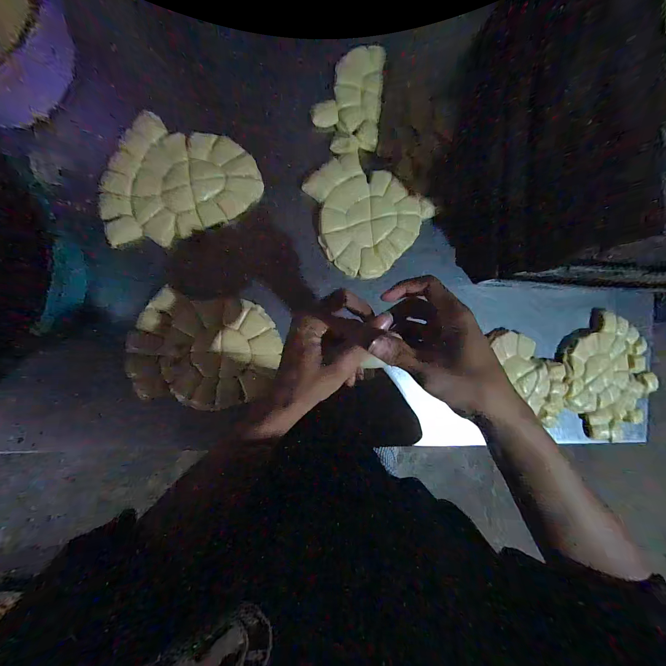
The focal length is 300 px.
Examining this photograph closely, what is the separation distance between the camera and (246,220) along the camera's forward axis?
0.468m

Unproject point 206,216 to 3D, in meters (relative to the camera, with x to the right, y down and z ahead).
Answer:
(-0.189, -0.174, 0.450)

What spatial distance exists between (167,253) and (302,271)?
7.85 inches

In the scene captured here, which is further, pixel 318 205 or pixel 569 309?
pixel 569 309

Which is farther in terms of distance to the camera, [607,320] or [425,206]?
[607,320]

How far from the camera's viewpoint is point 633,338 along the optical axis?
59.9 centimetres

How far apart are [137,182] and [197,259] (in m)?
0.128

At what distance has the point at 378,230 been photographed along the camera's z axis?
491 mm

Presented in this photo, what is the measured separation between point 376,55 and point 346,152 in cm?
16.0

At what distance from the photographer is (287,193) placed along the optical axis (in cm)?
47.6

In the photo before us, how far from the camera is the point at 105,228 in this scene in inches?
16.71

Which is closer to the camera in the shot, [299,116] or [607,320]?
[299,116]

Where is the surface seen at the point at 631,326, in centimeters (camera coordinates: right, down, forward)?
(59.3, -1.2, 59.9)

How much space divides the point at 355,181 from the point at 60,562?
565mm

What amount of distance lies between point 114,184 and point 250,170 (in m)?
0.187

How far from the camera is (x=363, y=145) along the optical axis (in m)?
0.488

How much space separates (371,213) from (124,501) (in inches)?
20.06

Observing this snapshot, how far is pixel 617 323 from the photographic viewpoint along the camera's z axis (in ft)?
1.924

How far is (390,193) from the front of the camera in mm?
495

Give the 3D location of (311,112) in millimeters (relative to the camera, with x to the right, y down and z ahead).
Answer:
(-33, -345, 473)

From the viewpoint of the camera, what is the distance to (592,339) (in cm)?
57.3
